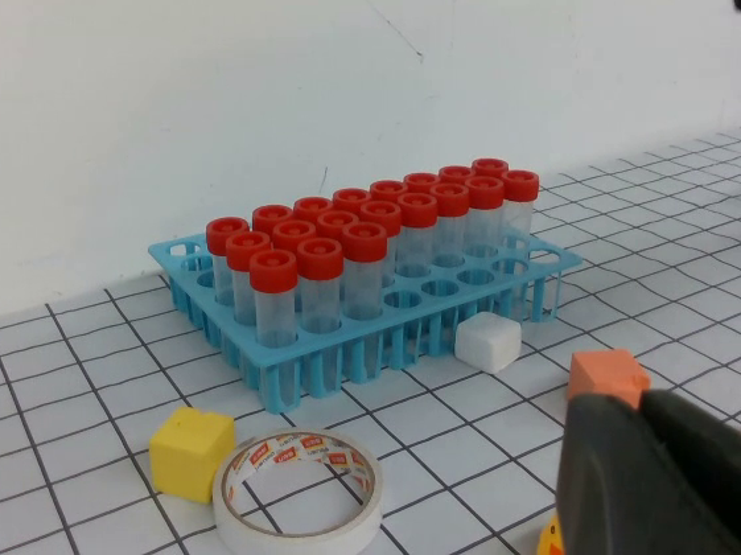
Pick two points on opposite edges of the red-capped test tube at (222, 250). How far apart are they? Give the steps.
Actual size ≈ 5.2 cm
Edges: (214, 289), (230, 217)
Size in pixels = √((230 − 214)² + (289 − 217)²) = 74 px
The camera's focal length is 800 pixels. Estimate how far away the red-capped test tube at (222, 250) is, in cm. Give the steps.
Distance from the camera = focal length × actual size ÷ size in pixels = 800 × 5.2 ÷ 74 = 56.2 cm
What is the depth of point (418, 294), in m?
0.58
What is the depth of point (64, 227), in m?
0.68
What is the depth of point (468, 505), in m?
0.45
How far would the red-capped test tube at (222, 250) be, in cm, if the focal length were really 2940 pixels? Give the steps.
Distance from the camera = focal length × actual size ÷ size in pixels = 2940 × 5.2 ÷ 74 = 206.6 cm
